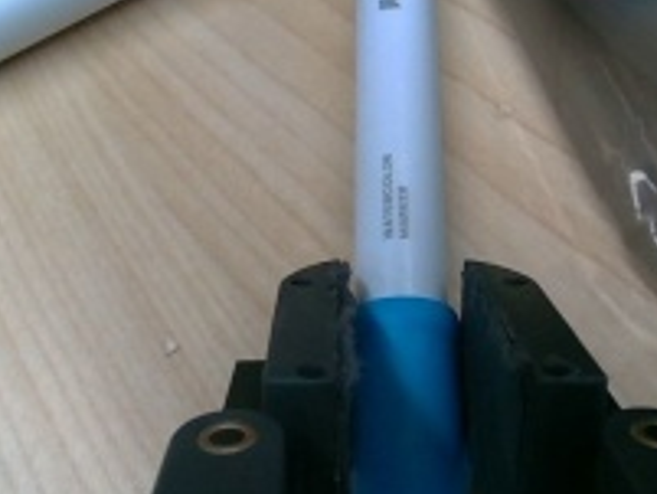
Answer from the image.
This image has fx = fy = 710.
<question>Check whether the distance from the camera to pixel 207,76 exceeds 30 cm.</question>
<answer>No</answer>
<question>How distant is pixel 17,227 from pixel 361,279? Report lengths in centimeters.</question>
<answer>6.6</answer>
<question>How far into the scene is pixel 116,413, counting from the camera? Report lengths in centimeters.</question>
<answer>10.9</answer>
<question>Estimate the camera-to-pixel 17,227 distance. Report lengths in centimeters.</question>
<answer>12.4</answer>
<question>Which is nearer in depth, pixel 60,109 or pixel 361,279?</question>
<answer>pixel 361,279</answer>
